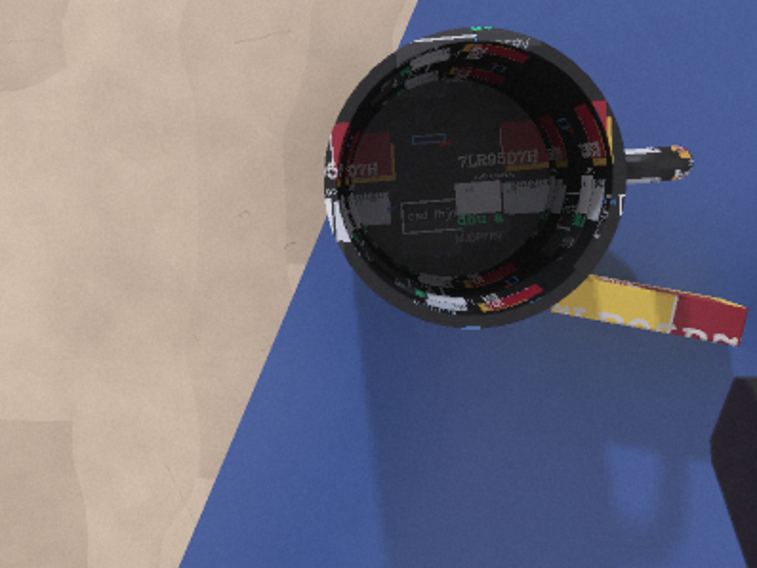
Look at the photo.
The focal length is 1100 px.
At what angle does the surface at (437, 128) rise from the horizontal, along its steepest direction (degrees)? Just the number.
0

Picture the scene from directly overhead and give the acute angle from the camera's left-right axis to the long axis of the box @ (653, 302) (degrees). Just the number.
11

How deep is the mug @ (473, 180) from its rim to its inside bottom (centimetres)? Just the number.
9.3

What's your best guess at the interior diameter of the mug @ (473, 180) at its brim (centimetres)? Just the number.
7.5

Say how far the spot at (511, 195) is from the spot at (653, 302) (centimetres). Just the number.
6.1

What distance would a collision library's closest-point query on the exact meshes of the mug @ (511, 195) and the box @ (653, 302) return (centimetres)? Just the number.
0.7

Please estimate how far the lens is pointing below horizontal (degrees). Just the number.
84

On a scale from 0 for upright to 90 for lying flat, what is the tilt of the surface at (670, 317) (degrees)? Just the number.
90

